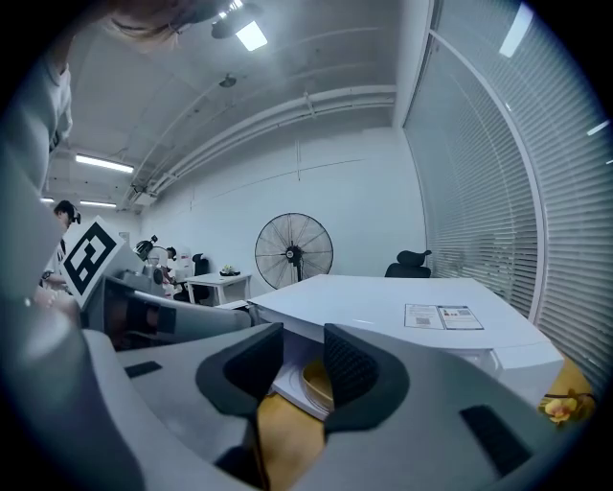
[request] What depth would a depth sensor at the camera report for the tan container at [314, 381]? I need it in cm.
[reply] around 22 centimeters
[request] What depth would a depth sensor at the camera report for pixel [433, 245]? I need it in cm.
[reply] around 103 centimeters
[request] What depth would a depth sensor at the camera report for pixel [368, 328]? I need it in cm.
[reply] around 14 centimeters
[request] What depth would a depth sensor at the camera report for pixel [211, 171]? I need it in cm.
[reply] around 230 centimeters
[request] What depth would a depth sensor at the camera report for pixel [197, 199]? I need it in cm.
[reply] around 240 centimeters
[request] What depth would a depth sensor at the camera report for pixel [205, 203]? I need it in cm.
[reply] around 233 centimeters
